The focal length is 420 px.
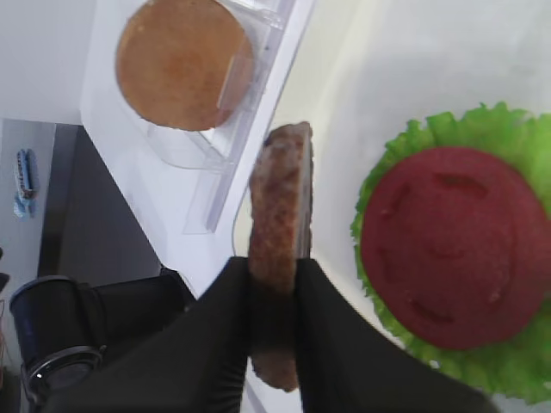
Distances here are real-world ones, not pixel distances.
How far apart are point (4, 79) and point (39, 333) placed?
17.76 inches

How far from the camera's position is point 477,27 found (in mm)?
189

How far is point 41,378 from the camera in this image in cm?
35.9

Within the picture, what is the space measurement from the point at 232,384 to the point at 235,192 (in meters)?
0.27

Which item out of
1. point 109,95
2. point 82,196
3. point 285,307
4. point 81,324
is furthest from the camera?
point 82,196

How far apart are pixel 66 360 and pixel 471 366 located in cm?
33.7

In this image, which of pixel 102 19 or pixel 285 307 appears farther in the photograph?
pixel 102 19

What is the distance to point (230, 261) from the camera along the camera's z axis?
4.46 inches

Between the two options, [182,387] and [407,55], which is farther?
[407,55]

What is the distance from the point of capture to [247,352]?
11.0cm

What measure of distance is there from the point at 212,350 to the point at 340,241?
190mm

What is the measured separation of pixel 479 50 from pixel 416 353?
139 mm

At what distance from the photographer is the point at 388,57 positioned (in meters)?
0.23

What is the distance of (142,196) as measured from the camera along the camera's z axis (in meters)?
0.51

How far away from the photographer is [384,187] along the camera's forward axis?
0.20m

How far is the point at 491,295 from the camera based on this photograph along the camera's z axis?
158mm

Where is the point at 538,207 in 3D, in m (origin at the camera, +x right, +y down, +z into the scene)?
(0.091, 0.005, 0.148)

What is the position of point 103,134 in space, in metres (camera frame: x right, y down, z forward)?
(-0.257, -0.087, 0.624)

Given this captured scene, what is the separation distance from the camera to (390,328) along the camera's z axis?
20.2cm

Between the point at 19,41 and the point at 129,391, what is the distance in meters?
0.72

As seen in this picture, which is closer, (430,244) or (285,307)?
(285,307)

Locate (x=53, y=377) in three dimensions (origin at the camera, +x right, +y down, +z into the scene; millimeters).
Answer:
(-194, 159, 367)

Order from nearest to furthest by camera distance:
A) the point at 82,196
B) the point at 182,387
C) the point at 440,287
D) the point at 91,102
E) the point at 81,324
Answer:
1. the point at 182,387
2. the point at 440,287
3. the point at 81,324
4. the point at 91,102
5. the point at 82,196
